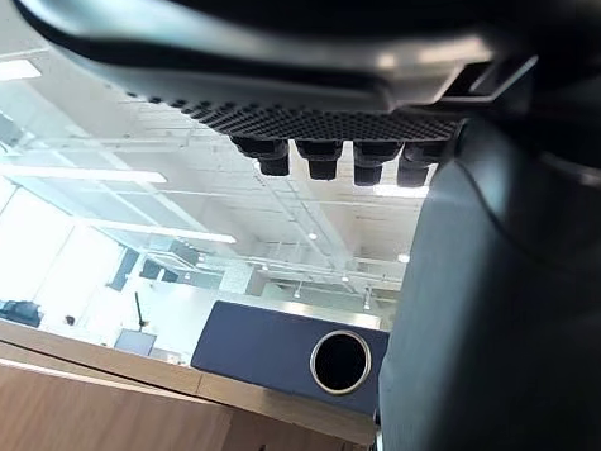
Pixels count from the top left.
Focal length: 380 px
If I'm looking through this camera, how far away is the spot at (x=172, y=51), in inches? 2.0
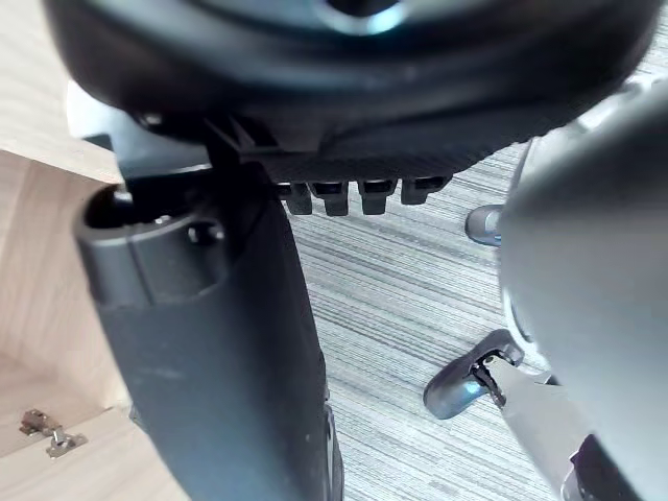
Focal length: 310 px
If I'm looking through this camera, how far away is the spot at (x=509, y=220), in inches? 3.7
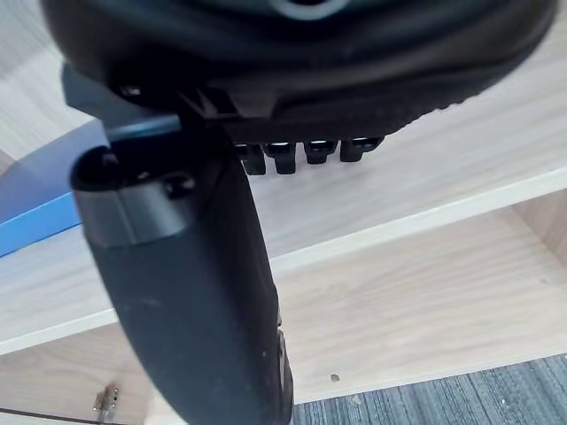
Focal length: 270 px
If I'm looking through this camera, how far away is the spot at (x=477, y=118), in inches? 6.9
